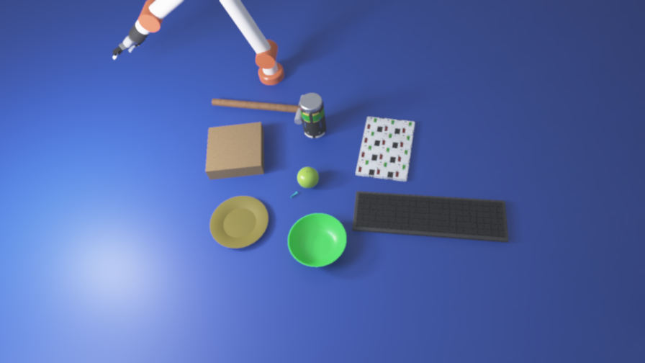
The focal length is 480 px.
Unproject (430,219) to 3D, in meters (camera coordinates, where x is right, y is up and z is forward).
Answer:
(0.309, -0.108, 1.374)

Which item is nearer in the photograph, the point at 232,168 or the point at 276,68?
the point at 232,168

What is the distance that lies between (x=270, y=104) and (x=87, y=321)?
86.7 centimetres

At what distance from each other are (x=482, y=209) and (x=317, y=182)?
491mm

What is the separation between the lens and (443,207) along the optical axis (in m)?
1.390

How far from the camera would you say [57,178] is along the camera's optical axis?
62.52 inches

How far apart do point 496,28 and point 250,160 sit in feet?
3.479

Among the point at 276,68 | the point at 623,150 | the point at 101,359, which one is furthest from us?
the point at 276,68

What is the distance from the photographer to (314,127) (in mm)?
1538

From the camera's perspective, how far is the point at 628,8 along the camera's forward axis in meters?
1.801

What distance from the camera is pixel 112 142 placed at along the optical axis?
1.653 m

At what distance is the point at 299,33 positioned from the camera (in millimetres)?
1878

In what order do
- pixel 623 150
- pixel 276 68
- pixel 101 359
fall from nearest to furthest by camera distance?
pixel 101 359 → pixel 623 150 → pixel 276 68

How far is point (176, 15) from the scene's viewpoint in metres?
2.003

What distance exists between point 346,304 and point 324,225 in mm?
237

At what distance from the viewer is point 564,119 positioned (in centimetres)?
154.7

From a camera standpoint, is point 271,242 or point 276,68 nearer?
point 271,242

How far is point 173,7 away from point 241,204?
65.6 centimetres

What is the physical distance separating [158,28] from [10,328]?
988mm

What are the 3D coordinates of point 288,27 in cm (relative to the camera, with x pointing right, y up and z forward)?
(-13.6, 61.4, 190.4)

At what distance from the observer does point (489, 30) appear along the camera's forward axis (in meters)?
1.798

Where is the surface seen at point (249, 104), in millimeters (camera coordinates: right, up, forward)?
(-254, 266, 1664)

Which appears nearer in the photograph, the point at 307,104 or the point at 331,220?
the point at 331,220
